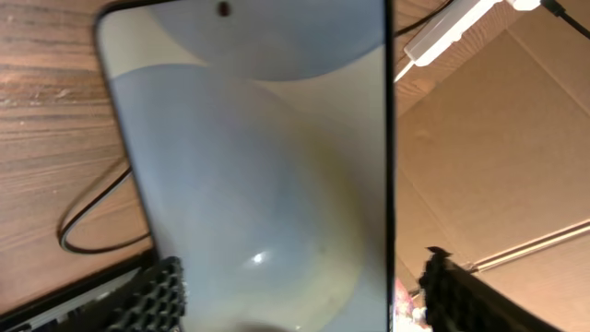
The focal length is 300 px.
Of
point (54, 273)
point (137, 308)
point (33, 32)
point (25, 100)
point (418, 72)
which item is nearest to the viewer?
point (137, 308)

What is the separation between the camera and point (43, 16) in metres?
0.11

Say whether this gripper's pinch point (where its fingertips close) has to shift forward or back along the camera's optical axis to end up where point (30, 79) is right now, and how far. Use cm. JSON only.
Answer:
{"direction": "forward", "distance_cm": 2.9}

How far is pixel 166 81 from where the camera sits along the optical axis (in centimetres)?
9.3

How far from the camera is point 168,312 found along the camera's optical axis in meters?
0.08

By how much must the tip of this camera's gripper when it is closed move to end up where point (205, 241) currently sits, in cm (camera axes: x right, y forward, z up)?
(-3.1, 1.2, 0.7)

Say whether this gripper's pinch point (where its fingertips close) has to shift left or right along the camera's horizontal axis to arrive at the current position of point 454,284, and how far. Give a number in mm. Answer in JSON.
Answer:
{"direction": "right", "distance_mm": 44}

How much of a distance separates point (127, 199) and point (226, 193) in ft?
0.70

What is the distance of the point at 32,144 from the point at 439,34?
365 millimetres

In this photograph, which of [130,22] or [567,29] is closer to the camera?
[130,22]

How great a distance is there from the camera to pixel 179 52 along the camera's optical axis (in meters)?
0.09

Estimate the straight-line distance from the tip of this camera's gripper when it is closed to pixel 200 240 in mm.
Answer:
36

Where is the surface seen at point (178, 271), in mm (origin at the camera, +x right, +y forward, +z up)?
(-35, 88, -31)

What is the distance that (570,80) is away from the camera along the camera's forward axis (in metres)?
0.60

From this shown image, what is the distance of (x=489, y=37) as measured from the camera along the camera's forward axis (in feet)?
2.00

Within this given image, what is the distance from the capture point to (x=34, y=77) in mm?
125

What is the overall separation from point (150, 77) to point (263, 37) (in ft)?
0.13

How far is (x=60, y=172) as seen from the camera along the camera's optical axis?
0.606 ft

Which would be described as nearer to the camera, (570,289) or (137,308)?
(137,308)

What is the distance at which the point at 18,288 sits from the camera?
29.4 centimetres

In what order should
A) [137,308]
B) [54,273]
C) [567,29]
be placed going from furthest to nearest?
[567,29]
[54,273]
[137,308]

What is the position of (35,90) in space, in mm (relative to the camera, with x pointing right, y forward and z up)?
(-114, 130, 33)

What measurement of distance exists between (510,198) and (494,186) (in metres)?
0.04

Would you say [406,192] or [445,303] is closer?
[445,303]

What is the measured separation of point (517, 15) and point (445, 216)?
481mm

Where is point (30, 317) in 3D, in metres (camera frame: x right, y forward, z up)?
(-0.311, 0.348, -0.177)

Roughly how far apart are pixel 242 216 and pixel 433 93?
772mm
